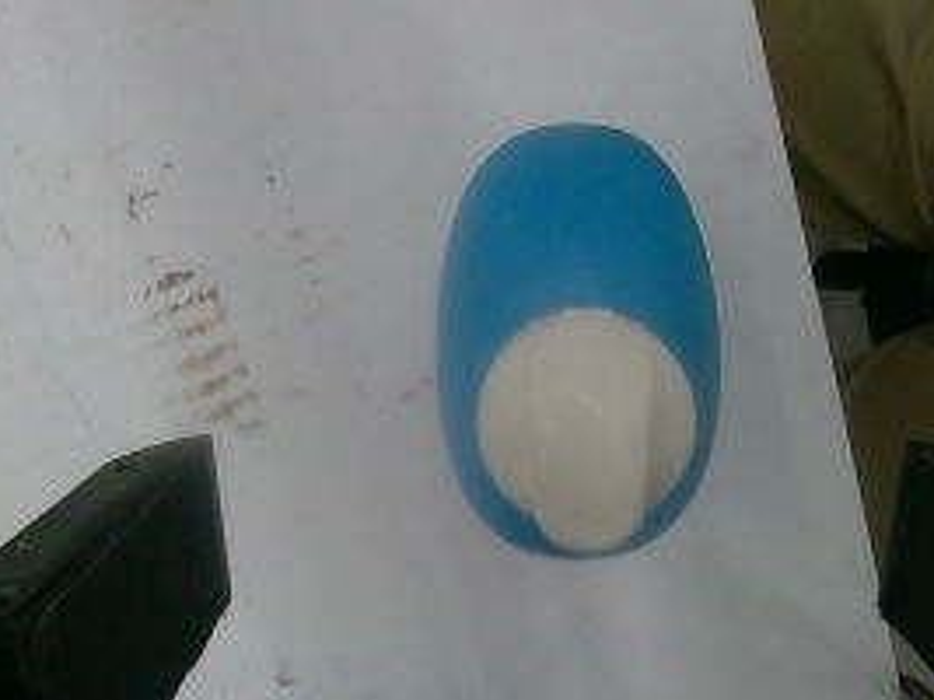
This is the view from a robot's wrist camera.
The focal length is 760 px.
Camera distance of the white cap in millimetres? A rough figure will do. Don't use digits. One hundred ten millimetres
how wide the white cap is in millimetres? A rough figure will do. Don't use digits. Thirty-four millimetres
